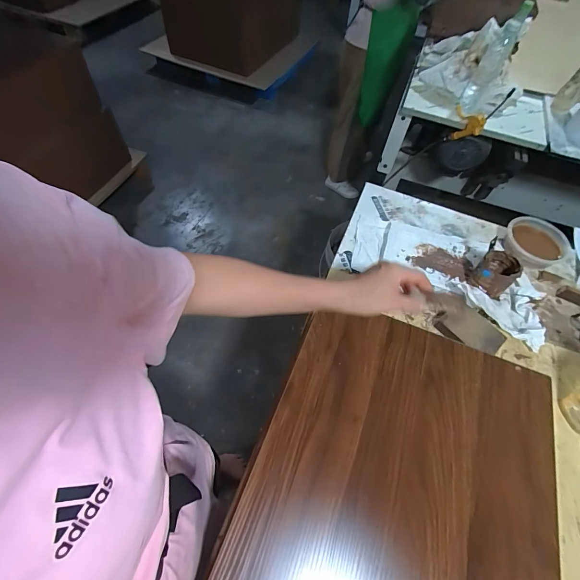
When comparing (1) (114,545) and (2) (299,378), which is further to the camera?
(2) (299,378)

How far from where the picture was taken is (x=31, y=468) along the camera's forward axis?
172mm

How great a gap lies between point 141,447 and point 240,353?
1213 mm

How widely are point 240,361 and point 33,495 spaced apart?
1.265 meters

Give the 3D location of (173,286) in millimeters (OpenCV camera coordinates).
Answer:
(-124, -3, 339)

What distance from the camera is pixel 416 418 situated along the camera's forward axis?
16.50 inches

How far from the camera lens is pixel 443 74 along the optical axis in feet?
3.468

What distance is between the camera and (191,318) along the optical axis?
1.478 metres

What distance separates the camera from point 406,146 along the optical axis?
1454 millimetres

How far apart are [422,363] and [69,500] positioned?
418mm

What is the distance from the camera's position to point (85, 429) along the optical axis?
20.3cm

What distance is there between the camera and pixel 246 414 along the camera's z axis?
1315 millimetres

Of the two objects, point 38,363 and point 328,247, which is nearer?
point 38,363

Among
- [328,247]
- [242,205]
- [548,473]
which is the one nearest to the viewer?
[548,473]

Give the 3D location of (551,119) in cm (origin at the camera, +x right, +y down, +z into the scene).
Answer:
(80.9, -52.7, 99.3)

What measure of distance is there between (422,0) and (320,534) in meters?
1.632

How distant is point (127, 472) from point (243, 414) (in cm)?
116.0

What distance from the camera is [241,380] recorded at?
1.372 m

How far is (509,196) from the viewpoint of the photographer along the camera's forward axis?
1.510 m

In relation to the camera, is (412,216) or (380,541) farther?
(412,216)

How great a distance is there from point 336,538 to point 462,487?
164 millimetres

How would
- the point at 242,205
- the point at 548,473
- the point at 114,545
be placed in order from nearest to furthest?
the point at 114,545 → the point at 548,473 → the point at 242,205

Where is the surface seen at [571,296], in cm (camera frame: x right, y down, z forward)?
(57.2, 1.4, 65.3)
